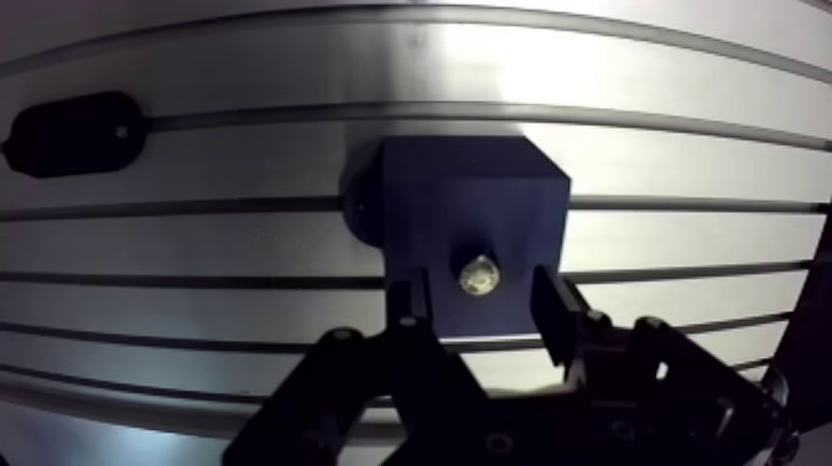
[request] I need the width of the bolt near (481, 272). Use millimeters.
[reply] 16 mm
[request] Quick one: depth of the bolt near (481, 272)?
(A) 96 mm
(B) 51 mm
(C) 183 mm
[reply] C
